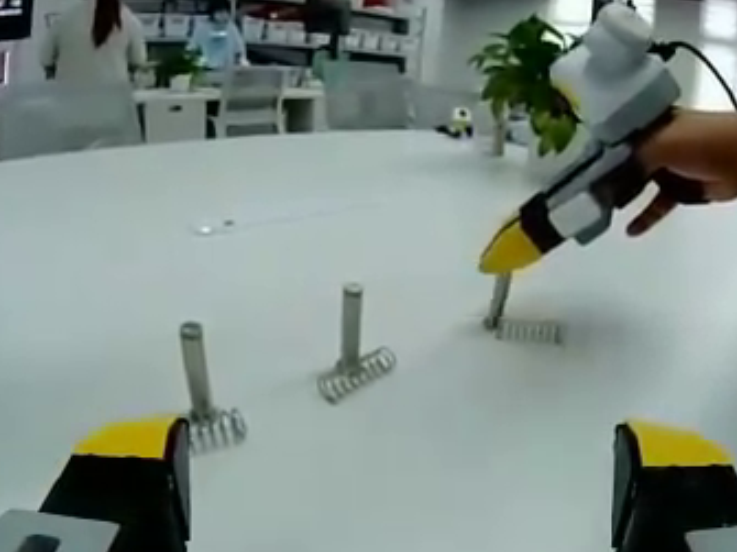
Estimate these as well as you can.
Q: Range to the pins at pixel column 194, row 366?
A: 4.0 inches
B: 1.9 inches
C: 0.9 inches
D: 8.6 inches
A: D
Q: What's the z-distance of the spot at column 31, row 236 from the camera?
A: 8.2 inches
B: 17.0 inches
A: B
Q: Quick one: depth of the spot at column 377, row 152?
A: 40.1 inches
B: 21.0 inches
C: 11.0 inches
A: A
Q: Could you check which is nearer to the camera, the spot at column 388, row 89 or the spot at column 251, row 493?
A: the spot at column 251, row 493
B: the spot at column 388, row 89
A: A
